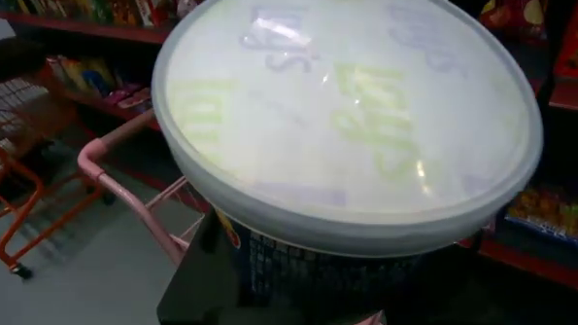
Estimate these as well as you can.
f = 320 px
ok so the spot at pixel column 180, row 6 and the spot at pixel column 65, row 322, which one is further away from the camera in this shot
The spot at pixel column 65, row 322
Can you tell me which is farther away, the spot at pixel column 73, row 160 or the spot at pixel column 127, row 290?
The spot at pixel column 73, row 160
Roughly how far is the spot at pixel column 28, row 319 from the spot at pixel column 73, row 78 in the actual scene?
4.1 feet
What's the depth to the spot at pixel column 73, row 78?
5.8 feet
